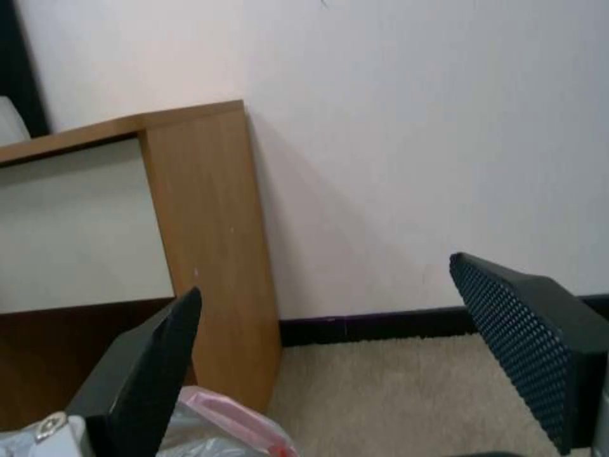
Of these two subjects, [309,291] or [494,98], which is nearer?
[494,98]

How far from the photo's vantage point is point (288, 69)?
0.596 meters

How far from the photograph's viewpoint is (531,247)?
61.1 cm

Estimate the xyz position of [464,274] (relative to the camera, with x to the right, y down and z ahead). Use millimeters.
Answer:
(60, 12, 116)

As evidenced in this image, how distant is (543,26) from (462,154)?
7.61 inches

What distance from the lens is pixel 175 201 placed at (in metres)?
0.372

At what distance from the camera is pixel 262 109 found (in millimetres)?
624

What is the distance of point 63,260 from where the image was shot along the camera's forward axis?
38.9cm

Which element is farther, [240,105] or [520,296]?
[240,105]

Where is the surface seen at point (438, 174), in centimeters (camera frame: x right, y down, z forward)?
(26.0, -8.3, 60.3)

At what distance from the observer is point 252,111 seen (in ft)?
2.061

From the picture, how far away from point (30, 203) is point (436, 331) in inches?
28.81

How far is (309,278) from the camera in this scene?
0.706 metres

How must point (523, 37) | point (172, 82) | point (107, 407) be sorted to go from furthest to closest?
1. point (172, 82)
2. point (523, 37)
3. point (107, 407)

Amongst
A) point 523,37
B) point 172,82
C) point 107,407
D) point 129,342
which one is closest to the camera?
point 107,407

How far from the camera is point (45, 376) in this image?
22.85 inches

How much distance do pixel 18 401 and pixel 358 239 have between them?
663 millimetres

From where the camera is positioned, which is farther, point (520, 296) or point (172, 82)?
point (172, 82)

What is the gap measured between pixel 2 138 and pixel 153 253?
1.684 ft

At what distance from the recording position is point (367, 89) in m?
0.583

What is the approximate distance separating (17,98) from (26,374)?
43.9 cm

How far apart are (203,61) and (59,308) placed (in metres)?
0.412

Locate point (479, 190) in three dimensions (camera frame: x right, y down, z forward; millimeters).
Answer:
(338, -59, 598)
